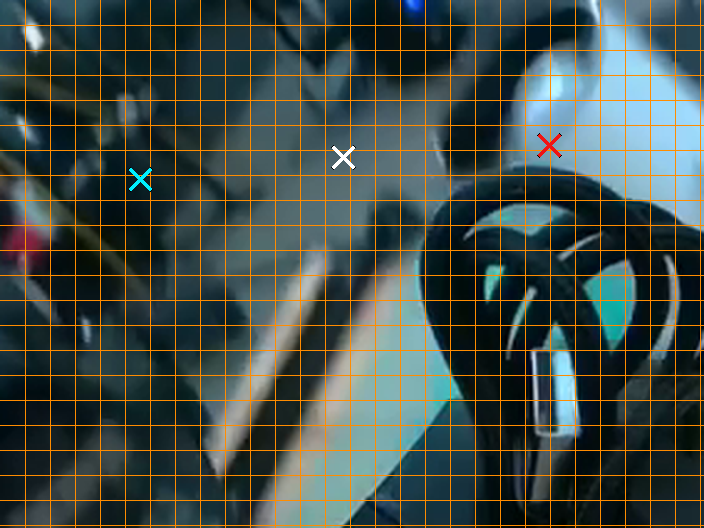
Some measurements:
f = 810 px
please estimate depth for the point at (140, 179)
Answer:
4.73 m
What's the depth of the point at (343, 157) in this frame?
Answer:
4.01 m
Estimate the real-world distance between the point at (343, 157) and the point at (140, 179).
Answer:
1.34 m
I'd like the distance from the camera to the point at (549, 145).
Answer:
0.33 m
